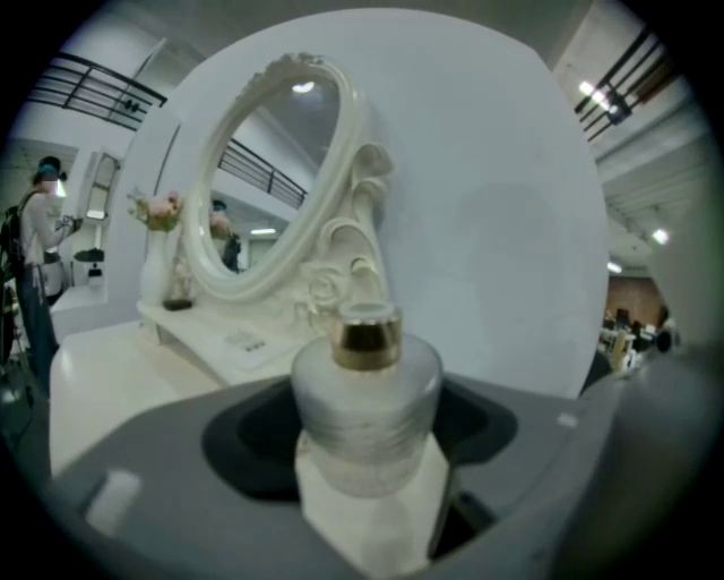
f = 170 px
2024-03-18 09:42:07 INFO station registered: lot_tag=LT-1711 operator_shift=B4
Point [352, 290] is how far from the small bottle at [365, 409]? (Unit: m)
0.189
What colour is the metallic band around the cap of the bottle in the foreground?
Gold
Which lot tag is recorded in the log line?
The recorded lot tag is LT-1711.
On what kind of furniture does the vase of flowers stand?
The vase stands on a white dressing table.
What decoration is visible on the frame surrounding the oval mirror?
Carved scrolls and floral ornament
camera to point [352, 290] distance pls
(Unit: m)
0.246
